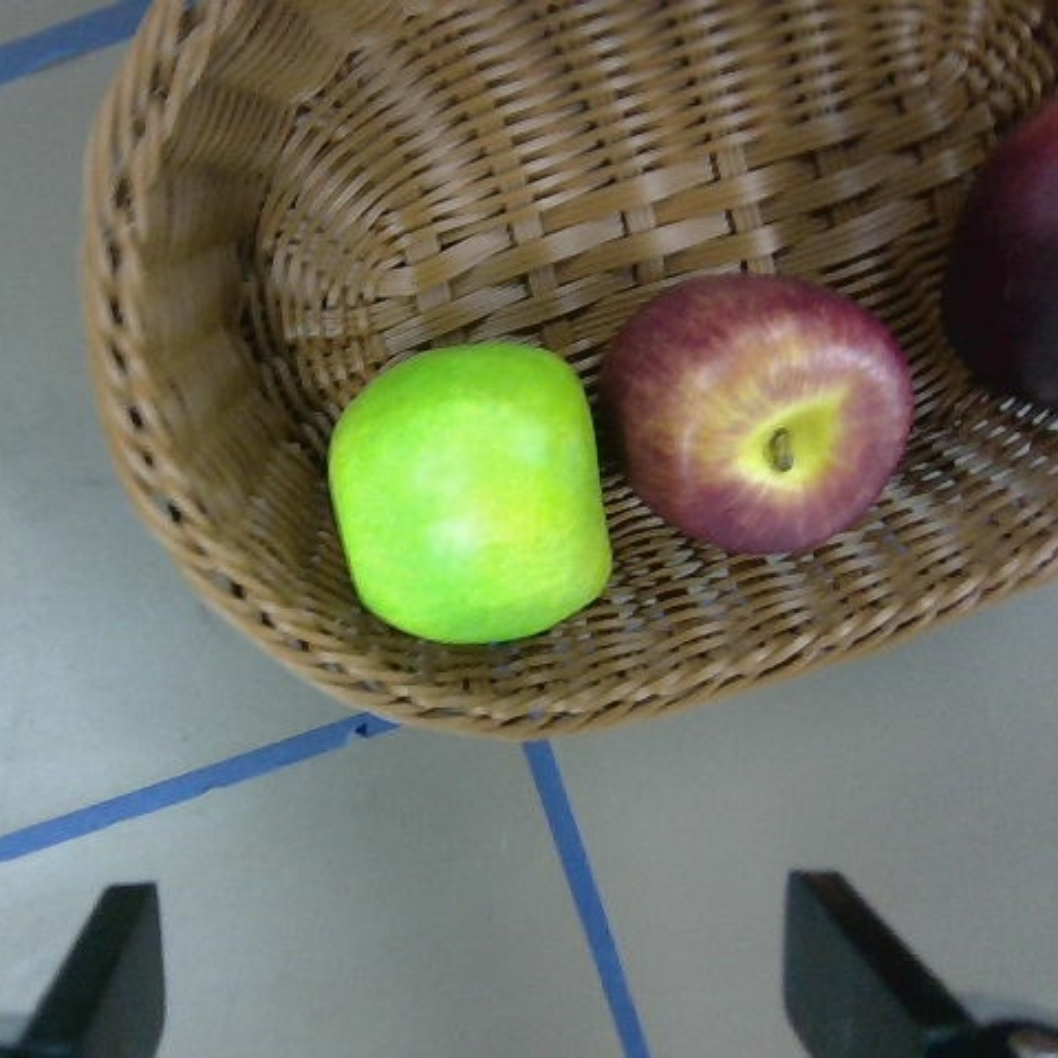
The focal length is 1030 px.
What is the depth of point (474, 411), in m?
0.264
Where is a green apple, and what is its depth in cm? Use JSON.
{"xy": [510, 530], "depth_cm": 26.6}
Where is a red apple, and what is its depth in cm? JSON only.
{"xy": [754, 391], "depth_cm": 26.7}
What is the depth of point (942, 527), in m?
0.320
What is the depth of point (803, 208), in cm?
31.8
